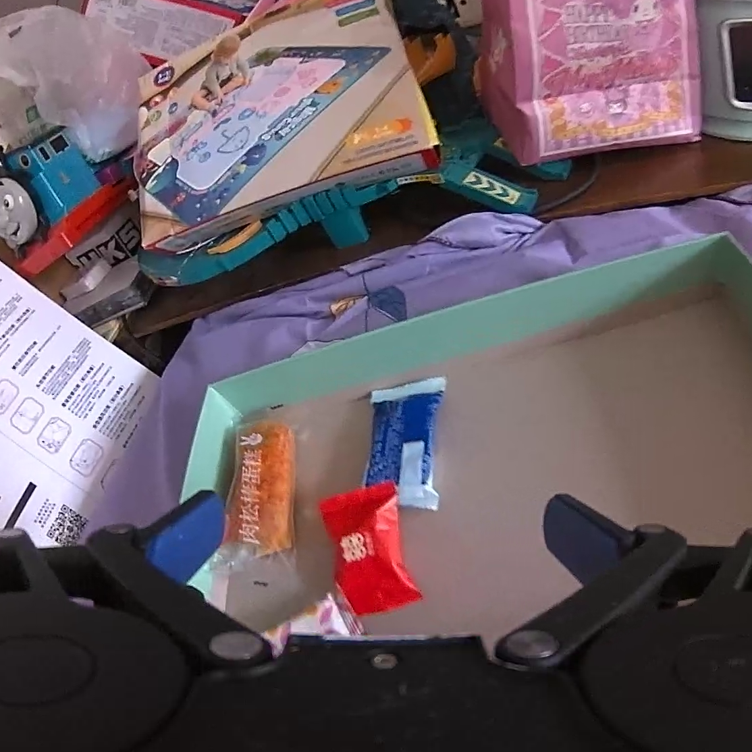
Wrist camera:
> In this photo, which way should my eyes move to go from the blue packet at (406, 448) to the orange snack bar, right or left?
left
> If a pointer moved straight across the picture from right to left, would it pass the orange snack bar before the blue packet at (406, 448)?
no
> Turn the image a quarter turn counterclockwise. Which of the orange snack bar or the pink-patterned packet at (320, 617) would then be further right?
the pink-patterned packet
